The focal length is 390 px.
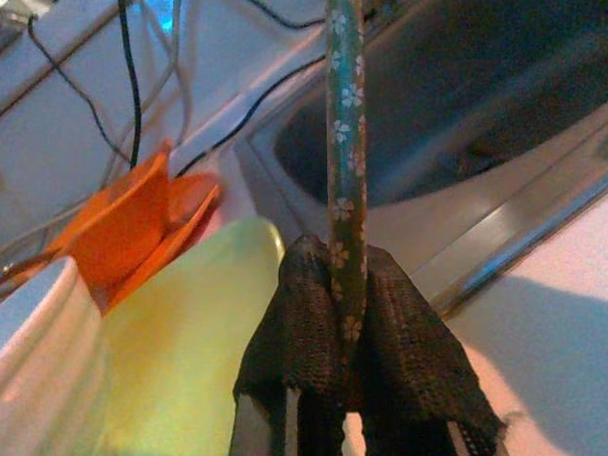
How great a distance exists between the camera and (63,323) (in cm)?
13.7

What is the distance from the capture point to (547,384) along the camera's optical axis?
0.092 meters

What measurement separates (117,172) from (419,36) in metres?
0.415

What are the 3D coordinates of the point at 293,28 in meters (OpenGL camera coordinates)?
(-0.013, 0.256, -0.496)

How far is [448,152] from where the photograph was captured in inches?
19.39

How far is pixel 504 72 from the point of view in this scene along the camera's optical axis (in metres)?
0.476

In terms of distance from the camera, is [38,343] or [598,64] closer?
[38,343]

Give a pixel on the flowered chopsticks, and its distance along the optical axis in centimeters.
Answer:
[344,161], 6.6 centimeters

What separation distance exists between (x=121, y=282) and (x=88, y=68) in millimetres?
289

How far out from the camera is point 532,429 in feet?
0.283

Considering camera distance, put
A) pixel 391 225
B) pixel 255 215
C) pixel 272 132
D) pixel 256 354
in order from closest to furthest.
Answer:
pixel 256 354
pixel 391 225
pixel 255 215
pixel 272 132

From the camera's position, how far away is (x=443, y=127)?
1.595 ft

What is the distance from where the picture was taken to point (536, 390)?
92 millimetres

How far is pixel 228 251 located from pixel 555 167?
16.2 cm

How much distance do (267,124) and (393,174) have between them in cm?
16.8

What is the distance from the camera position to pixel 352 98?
6.6cm

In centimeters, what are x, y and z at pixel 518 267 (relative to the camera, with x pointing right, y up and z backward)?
(6.5, -1.2, -11.6)

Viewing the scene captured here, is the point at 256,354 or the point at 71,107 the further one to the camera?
the point at 71,107
